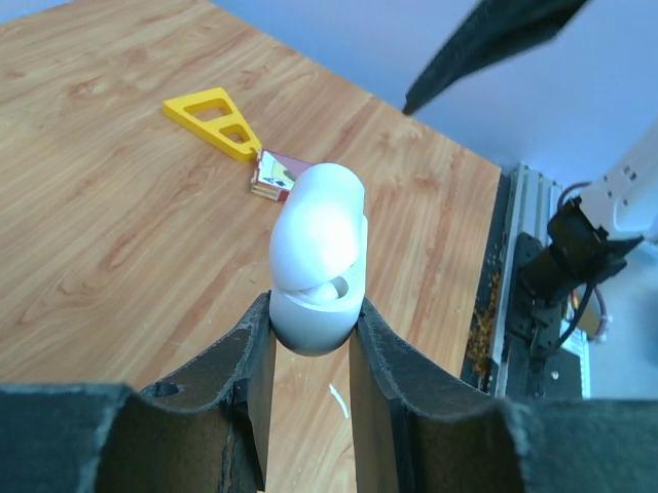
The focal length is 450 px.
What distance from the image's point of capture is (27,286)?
371 mm

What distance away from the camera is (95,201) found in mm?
447

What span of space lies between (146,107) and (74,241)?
0.230 meters

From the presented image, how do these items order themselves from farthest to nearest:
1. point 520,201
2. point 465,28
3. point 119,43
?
point 520,201
point 119,43
point 465,28

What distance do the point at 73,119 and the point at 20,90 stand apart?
70 mm

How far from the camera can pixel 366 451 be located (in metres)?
0.096

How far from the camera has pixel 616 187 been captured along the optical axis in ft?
1.523

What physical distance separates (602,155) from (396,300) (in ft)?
1.725

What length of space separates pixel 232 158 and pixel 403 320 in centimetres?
28.9

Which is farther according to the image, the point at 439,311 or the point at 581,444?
the point at 439,311

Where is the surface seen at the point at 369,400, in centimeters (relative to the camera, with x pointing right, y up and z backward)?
(0.9, -3.3, -9.4)

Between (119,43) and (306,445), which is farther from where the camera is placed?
(119,43)

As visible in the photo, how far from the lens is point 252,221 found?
50.8cm

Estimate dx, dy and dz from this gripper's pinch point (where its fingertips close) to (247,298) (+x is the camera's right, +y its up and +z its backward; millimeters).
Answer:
(-77, -33, -293)

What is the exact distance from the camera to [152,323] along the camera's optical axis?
0.391 m

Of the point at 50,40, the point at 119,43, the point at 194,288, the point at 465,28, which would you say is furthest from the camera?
the point at 119,43

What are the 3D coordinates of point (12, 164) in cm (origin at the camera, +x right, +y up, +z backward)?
(-32.1, 8.3, -43.9)

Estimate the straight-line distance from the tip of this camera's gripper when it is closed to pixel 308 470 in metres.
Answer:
0.270

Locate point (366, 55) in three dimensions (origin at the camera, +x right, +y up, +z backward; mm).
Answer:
(68, 347, -812)

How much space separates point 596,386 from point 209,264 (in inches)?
18.86

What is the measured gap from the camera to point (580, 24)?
0.670m

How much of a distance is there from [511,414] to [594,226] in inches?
21.01

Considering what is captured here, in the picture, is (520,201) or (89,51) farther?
(520,201)

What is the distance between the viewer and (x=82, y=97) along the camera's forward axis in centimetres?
53.2

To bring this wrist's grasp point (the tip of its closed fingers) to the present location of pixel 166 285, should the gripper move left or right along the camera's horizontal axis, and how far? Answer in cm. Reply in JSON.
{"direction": "left", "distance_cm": 15.0}

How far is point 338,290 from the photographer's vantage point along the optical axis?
116mm

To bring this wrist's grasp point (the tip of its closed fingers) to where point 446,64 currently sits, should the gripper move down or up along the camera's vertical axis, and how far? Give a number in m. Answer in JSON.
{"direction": "up", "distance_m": 0.082}
